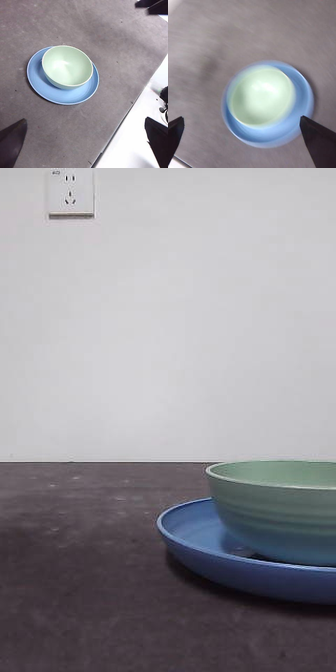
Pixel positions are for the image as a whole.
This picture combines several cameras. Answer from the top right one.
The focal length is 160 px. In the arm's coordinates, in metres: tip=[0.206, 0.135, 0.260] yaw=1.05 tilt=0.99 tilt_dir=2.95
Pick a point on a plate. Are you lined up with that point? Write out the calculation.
Plate: at (284, 125)
Spot straight below the gripper: (294, 156)
Offset right in the image: about -0.009 m
Offset up in the image: about 0.060 m
Image right, in the arm's axes = (cos(yaw), sin(yaw)) = (cos(1.05), sin(1.05)) = (0.498, 0.867)
Image up, in the arm's axes = (-sin(yaw), cos(yaw)) = (-0.867, 0.498)
Move = offset right * image right + offset up * image up = -0.009 * (0.498, 0.867) + 0.060 * (-0.867, 0.498) = (-0.057, 0.022) m
Goal = tip + move = (0.206, 0.135) + (-0.057, 0.022) = (0.149, 0.157) m
Distance to move = sqrt((-0.057)^2 + 0.022^2) = 0.061 m
Lined up (within 0.02 m)? 0.061 >= 0.02, so no
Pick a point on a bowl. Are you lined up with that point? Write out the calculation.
Bowl: at (261, 96)
Spot straight below the gripper: (294, 156)
Offset right in the image: about -0.053 m
Offset up in the image: about 0.132 m
Image right, in the arm's axes = (cos(yaw), sin(yaw)) = (cos(1.05), sin(1.05)) = (0.498, 0.867)
Image up, in the arm's axes = (-sin(yaw), cos(yaw)) = (-0.867, 0.498)
Move = offset right * image right + offset up * image up = -0.053 * (0.498, 0.867) + 0.132 * (-0.867, 0.498) = (-0.141, 0.020) m
Goal = tip + move = (0.206, 0.135) + (-0.141, 0.020) = (0.065, 0.155) m
Distance to move = sqrt((-0.141)^2 + 0.020^2) = 0.142 m
Lined up (within 0.02 m)? 0.142 >= 0.02, so no
